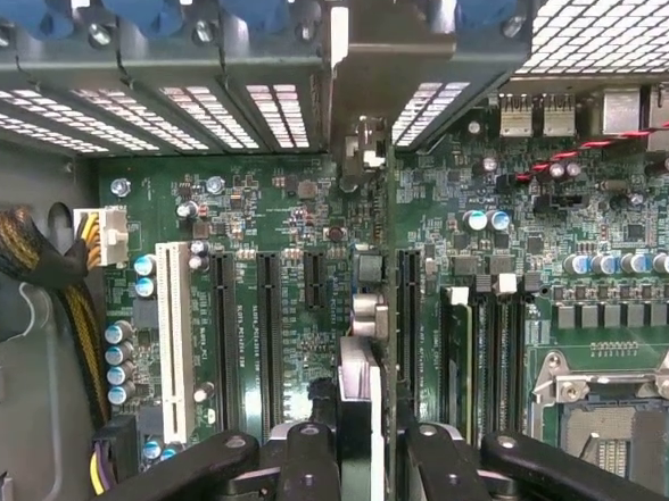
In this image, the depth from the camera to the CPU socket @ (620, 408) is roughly 203 mm.
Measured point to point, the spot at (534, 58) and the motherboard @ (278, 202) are 113 mm apart.
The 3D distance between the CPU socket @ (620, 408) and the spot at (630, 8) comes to 171 mm.
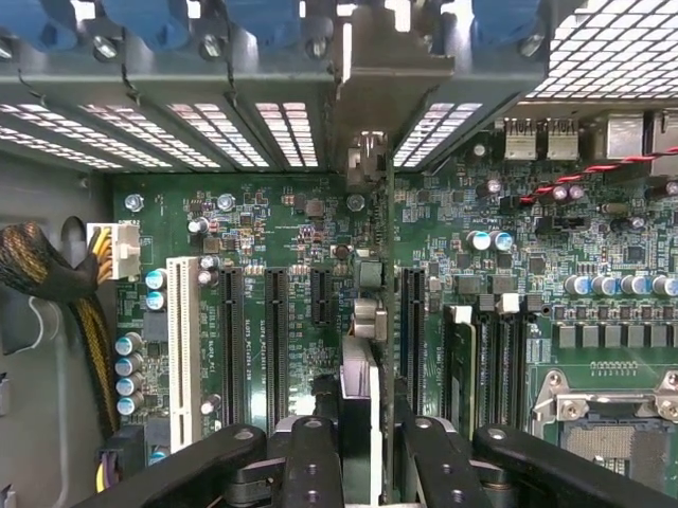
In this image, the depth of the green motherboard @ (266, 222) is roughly 190 mm.
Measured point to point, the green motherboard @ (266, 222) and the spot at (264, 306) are 38 mm apart.
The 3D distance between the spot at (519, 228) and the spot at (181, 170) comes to 155 mm.
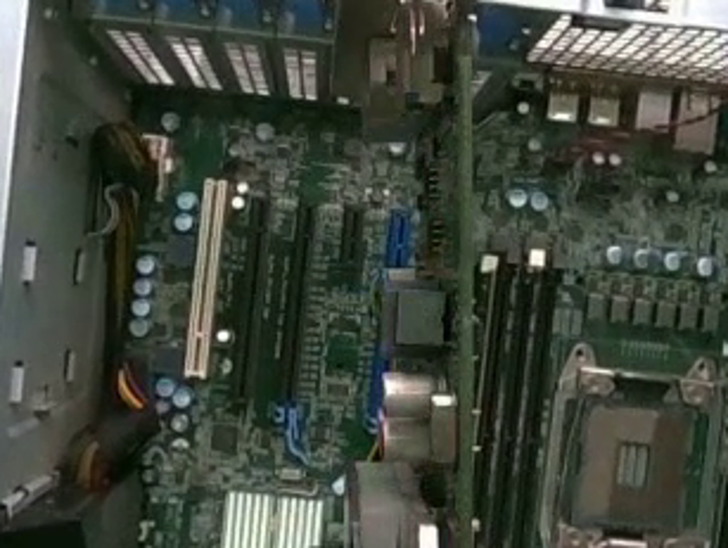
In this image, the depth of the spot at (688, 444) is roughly 420 mm.
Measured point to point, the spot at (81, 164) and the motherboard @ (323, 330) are 130 mm apart.
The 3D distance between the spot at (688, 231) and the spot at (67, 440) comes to 283 mm.
